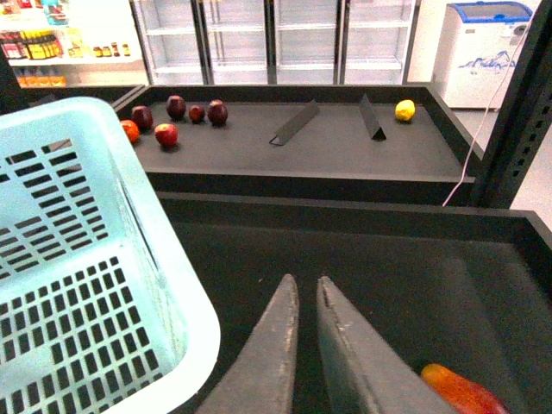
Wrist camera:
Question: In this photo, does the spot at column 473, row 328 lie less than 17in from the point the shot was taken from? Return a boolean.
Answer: false

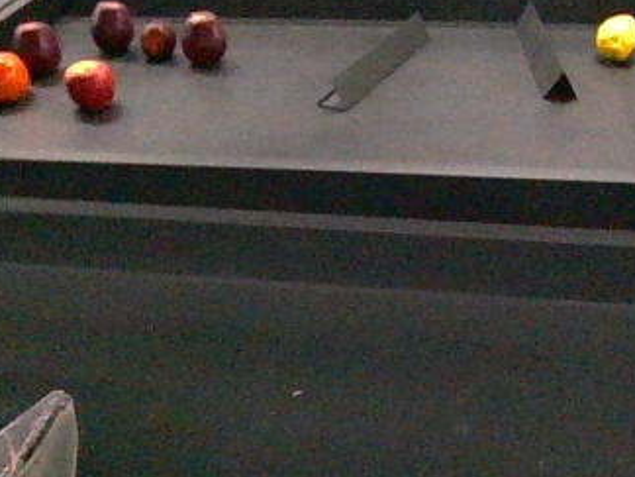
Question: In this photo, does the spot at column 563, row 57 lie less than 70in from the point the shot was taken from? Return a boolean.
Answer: true

